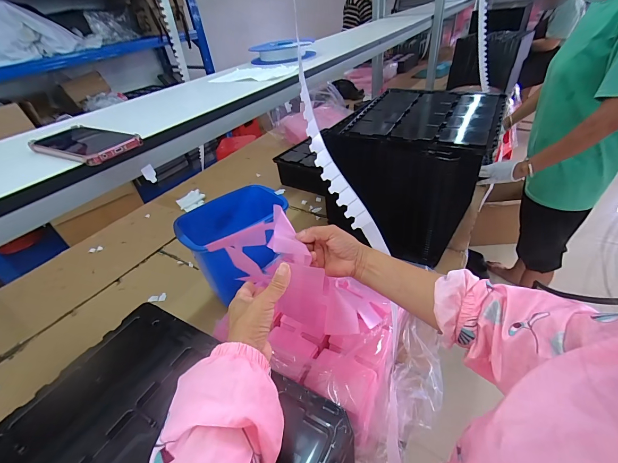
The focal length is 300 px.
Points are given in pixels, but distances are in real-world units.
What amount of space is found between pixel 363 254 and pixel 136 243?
933 millimetres

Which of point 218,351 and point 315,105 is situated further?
point 315,105

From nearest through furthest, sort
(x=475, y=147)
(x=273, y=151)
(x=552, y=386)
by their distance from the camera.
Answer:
(x=552, y=386), (x=475, y=147), (x=273, y=151)

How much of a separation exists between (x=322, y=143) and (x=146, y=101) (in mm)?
565

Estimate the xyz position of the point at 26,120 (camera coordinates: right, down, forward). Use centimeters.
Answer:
(-166.7, -66.0, 176.0)

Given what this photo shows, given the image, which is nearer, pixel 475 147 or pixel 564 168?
pixel 475 147

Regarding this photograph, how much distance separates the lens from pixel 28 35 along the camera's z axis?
1648 mm

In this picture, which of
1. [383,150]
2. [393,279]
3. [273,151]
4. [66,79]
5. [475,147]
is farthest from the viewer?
[66,79]

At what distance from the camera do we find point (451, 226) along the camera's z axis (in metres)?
0.820

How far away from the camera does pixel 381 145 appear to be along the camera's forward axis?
689mm

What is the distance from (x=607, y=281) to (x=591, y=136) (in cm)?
160.8

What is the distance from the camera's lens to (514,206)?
168.0 centimetres

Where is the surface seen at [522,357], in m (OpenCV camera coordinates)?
(0.205, 0.121, 0.286)

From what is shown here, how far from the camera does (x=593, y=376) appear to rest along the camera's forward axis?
20.4cm

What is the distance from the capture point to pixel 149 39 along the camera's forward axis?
2181 millimetres

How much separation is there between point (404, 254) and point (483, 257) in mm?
1133

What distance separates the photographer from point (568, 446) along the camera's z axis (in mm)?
178

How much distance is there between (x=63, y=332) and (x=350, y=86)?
2000mm

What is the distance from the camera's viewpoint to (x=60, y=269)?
988 mm

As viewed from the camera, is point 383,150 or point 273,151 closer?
point 383,150

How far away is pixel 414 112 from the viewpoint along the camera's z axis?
798 millimetres

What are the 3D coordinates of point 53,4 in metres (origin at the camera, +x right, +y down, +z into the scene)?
(-1.606, -1.429, 1.871)

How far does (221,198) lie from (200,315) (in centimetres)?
30.7
